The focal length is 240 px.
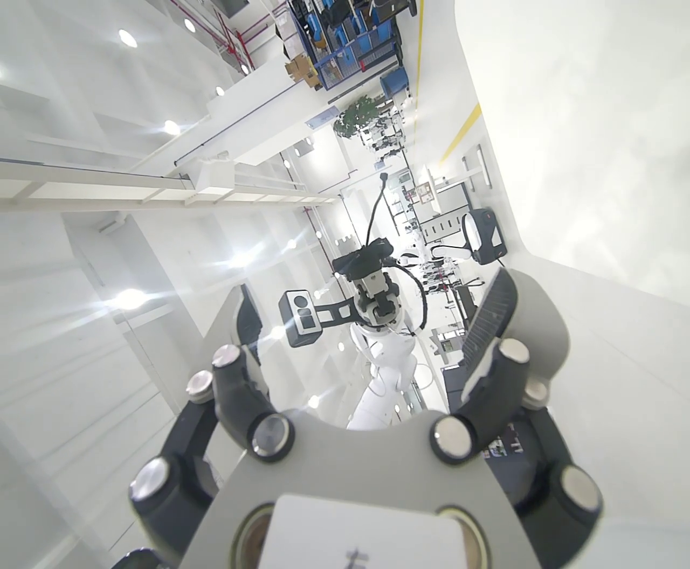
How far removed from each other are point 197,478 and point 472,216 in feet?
10.307

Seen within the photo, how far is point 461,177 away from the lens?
2824 mm

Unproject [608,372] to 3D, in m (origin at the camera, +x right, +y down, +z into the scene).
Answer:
(1.763, 0.768, 1.746)

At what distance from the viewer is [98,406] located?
338.7cm

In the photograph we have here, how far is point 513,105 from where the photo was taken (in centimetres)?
44.0

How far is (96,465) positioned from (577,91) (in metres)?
5.669

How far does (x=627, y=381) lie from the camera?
61.66 inches

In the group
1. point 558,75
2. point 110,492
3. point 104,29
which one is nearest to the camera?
point 558,75

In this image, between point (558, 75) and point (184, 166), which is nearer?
point (558, 75)

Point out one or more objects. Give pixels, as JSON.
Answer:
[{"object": "zip tie", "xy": [375, 214]}]

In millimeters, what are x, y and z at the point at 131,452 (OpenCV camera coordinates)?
(-3437, 2733, 3517)

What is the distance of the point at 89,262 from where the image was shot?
373.5 centimetres

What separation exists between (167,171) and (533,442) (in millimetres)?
6407

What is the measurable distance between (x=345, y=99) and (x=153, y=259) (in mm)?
4682

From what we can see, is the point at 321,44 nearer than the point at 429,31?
No

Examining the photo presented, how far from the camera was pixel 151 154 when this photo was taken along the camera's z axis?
4421 mm

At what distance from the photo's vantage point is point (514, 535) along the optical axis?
0.146 feet

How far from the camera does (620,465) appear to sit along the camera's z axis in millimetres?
2035
